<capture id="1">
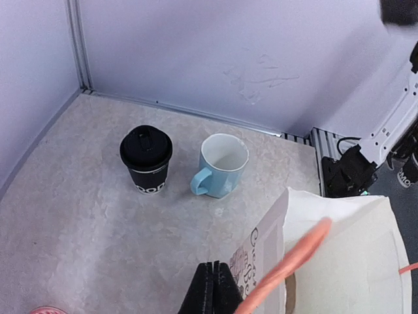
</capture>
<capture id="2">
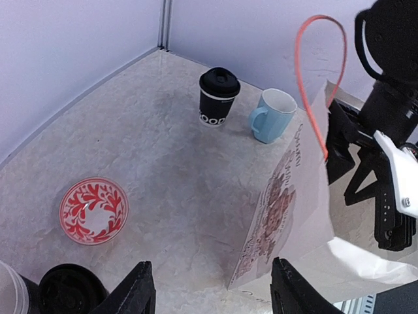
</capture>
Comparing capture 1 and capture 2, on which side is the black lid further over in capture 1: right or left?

Left.

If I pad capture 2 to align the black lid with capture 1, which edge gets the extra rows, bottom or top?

Top.

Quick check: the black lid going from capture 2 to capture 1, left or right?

Left.

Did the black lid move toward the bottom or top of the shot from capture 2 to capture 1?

Bottom.

